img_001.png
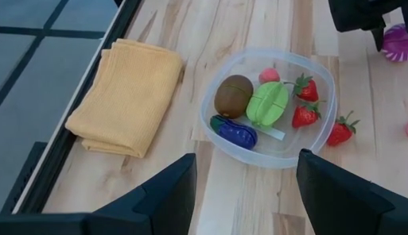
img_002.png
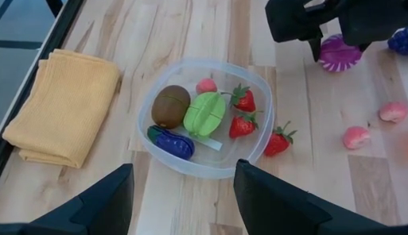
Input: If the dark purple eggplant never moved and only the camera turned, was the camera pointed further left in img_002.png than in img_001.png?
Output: no
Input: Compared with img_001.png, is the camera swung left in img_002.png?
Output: no
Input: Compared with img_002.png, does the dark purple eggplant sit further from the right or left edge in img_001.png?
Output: left
